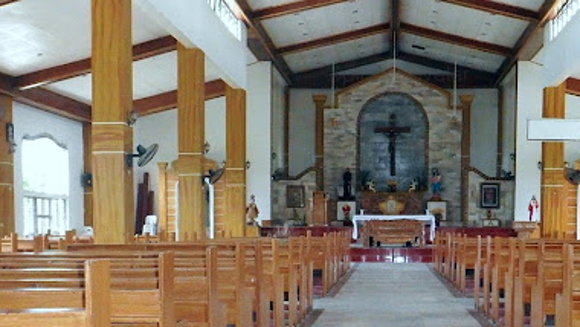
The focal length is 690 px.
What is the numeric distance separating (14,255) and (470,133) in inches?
774

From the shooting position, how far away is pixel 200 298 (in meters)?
3.45

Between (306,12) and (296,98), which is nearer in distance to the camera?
(306,12)

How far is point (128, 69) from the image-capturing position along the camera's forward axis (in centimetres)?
902

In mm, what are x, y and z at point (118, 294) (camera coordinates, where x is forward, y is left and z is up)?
(2596, 628, -481)

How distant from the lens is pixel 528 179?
19.3 meters

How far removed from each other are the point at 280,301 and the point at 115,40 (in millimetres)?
4782

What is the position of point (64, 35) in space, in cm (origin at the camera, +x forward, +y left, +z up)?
(1317, 412, 234)

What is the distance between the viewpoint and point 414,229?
16.3 m

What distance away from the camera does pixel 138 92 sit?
19374 millimetres

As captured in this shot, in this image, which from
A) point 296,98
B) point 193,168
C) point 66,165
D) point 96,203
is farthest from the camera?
point 296,98

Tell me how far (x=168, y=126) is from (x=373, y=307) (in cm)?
1553

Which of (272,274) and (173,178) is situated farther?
(173,178)

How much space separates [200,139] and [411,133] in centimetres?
1176

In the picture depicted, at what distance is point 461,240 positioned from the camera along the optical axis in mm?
9120

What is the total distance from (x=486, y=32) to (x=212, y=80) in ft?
25.3

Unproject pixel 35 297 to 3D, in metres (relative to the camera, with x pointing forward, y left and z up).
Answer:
(2.17, 0.77, -0.41)

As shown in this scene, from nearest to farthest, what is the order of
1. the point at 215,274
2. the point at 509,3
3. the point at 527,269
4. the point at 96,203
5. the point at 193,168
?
the point at 215,274, the point at 527,269, the point at 96,203, the point at 193,168, the point at 509,3

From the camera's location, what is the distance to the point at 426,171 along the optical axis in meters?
22.6

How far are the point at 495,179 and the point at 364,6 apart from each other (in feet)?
25.0

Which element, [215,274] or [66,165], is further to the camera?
[66,165]

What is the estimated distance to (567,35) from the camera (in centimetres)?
1315

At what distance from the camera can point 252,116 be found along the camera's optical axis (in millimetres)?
20165
